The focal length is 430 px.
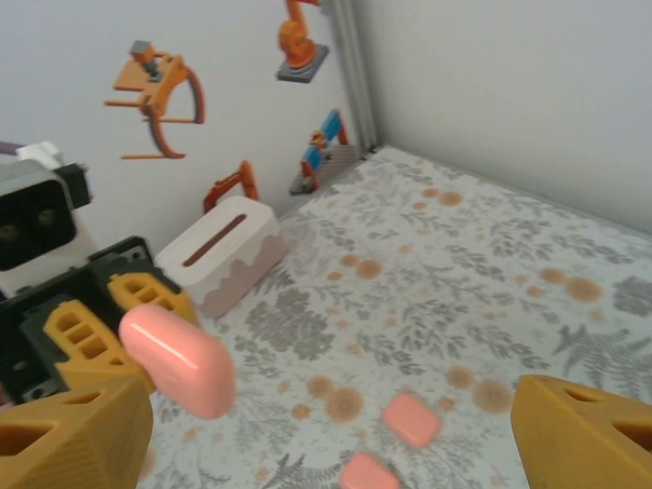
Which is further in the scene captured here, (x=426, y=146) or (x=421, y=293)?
(x=426, y=146)

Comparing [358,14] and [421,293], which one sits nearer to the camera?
[421,293]

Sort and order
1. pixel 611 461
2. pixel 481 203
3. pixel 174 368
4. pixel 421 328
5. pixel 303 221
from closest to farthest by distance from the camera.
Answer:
pixel 611 461
pixel 174 368
pixel 421 328
pixel 481 203
pixel 303 221

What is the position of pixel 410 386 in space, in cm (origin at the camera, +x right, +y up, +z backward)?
(10.3, -17.2, -51.2)

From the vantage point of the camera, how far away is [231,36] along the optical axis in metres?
0.69

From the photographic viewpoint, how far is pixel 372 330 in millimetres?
585

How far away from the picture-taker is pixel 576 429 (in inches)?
2.81

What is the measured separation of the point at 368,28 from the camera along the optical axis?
82.4cm

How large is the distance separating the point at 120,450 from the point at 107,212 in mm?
688

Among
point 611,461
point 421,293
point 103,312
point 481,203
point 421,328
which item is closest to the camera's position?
point 611,461

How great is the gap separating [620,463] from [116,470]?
0.09m

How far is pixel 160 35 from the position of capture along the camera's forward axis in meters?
0.63

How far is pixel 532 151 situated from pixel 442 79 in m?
0.20

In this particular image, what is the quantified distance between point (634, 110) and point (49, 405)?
66.4 cm

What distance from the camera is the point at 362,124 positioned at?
938mm

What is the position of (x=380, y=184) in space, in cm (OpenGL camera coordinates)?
(10.6, 11.7, -82.5)

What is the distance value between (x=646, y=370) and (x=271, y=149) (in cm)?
67.6

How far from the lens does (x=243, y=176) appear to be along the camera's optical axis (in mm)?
822

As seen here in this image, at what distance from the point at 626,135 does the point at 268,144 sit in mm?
581

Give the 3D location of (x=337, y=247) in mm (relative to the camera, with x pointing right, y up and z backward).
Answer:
(20, -5, -725)

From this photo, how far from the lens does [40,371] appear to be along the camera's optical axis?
0.23 metres

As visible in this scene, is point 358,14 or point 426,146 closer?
point 358,14

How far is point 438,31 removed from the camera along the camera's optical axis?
2.283ft
